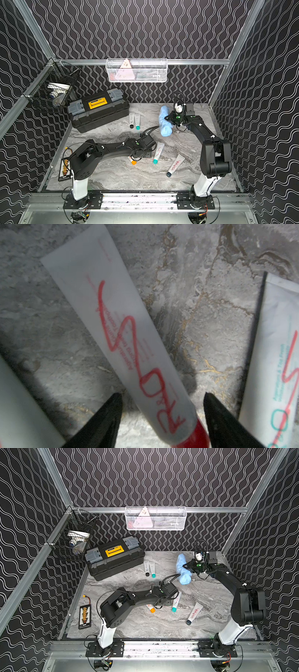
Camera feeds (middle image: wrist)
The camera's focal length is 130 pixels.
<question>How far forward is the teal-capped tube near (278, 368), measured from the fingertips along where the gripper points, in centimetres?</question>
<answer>Roughly 1.1 centimetres.</answer>
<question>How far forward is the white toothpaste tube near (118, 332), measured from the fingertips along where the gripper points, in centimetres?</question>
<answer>Roughly 0.9 centimetres.</answer>
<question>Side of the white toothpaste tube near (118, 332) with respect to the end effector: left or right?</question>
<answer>The white toothpaste tube near (118, 332)? left.</answer>
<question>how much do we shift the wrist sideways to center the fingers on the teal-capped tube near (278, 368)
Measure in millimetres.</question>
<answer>Approximately 86 millimetres right.</answer>
